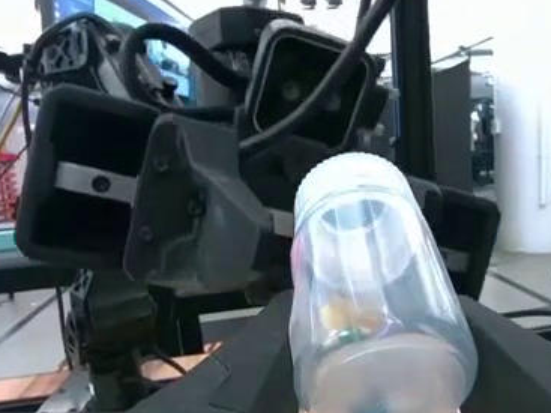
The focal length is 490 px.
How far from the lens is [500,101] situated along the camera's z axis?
400.4 cm

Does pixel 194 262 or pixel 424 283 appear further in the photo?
pixel 194 262

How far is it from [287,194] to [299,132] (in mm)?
30

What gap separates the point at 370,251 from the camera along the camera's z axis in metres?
0.092

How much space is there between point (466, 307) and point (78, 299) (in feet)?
1.642

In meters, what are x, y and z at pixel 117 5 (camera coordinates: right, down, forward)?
(-0.280, -0.361, 0.929)

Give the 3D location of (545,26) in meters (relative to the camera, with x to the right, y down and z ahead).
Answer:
(2.198, -1.472, 3.777)

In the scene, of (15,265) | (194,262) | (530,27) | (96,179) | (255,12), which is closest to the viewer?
(194,262)

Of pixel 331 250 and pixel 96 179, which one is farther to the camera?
pixel 96 179

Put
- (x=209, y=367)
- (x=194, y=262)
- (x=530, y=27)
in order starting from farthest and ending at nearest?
(x=530, y=27)
(x=194, y=262)
(x=209, y=367)

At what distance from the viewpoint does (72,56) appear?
413 millimetres

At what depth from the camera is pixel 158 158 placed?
16.6 cm

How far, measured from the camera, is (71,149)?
0.177m

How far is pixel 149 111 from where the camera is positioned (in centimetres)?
18.1

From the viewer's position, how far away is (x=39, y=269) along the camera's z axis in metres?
0.838

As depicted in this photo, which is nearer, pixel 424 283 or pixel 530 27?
pixel 424 283

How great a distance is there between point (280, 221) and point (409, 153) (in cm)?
36.6

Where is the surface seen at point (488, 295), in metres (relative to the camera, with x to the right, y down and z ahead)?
(1.486, 0.617, 3.214)

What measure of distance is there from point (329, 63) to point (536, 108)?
4281 millimetres

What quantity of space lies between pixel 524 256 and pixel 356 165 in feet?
14.649

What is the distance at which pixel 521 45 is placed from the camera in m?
3.837

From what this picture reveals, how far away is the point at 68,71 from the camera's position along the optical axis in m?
0.420
